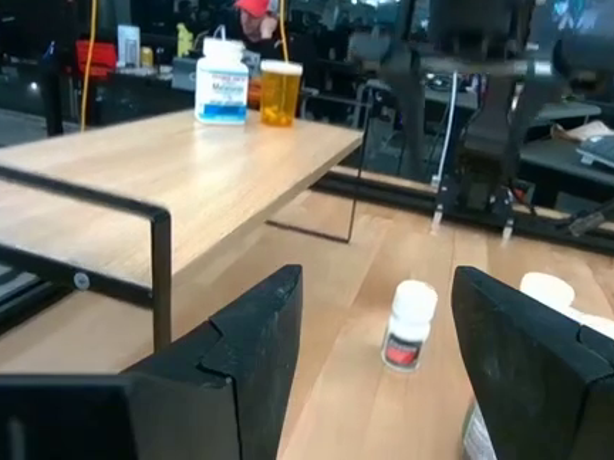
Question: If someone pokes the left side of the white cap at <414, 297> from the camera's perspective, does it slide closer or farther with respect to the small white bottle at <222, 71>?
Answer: farther

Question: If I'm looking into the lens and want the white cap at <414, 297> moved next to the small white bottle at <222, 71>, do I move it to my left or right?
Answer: right

